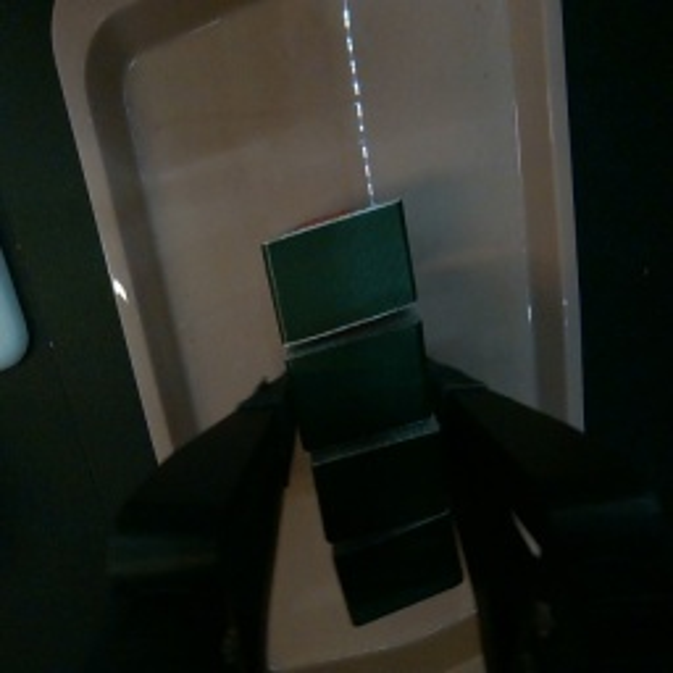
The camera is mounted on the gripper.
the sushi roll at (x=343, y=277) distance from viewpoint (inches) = 4.3
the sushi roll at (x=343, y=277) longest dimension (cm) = 3.7
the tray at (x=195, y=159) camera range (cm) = 14.1
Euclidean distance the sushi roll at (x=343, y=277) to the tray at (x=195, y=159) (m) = 0.069
